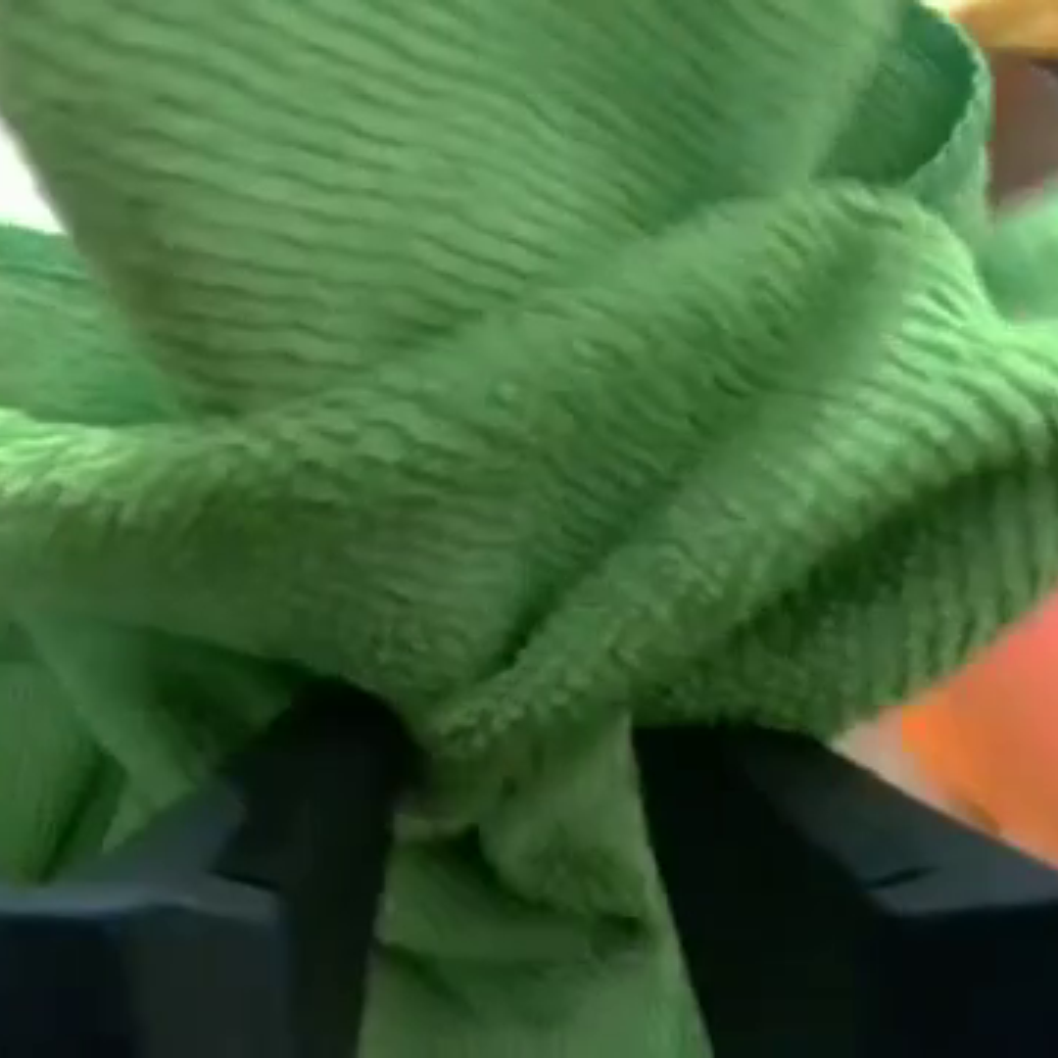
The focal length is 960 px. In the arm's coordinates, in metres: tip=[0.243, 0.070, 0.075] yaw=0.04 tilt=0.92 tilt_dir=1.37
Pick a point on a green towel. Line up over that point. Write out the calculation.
Green towel: pixel (533, 392)
Going straight down, the gripper lands at: (527, 703)
Error right in the image ≈ -0.015 m
Error up in the image ≈ 0.009 m
Image right, in the arm's axes = (cos(yaw), sin(yaw)) = (cos(0.04), sin(0.04)) = (0.999, 0.040)
Image up, in the arm's axes = (-sin(yaw), cos(yaw)) = (-0.040, 0.999)
Move = error right × image right + error up × image up = -0.015 × (0.999, 0.040) + 0.009 × (-0.040, 0.999) = (-0.015, 0.008) m
Goal = tip + move = (0.243, 0.070) + (-0.015, 0.008) = (0.228, 0.078) m
Length of the move = √((-0.015)² + 0.008²) = 0.017 m
Lined up before moving (within 0.02 m)? 0.017 < 0.02, so yes
